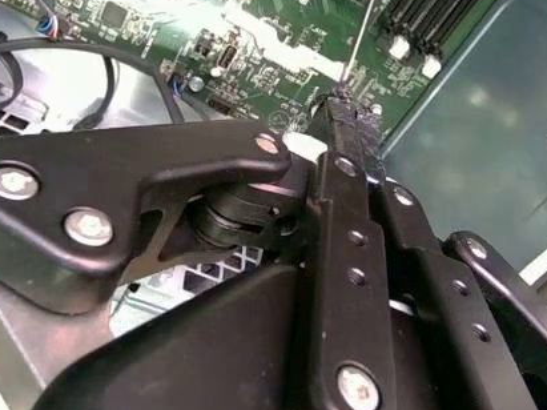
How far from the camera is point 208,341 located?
0.226 ft

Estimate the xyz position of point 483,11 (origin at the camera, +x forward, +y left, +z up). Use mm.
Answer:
(260, -108, 99)

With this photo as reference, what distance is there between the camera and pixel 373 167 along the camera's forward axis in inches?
5.40

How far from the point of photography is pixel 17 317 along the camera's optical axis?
7.1 cm

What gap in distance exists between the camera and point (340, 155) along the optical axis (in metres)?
0.125

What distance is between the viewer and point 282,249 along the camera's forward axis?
11.6 cm

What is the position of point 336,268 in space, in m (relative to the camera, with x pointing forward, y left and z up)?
(0.083, -0.010, -0.010)

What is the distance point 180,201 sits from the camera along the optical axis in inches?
3.93

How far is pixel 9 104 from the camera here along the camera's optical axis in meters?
0.304

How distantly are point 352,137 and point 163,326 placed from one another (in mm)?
93

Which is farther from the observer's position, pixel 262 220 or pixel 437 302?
pixel 262 220

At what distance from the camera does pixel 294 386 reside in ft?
0.213

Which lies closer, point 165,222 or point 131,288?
point 165,222

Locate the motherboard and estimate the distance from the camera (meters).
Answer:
[273, 37], 0.270 meters

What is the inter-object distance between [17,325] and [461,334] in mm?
63

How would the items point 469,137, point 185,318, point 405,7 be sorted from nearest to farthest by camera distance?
1. point 185,318
2. point 469,137
3. point 405,7

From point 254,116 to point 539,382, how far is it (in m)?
0.224

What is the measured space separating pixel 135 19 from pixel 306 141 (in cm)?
16.3
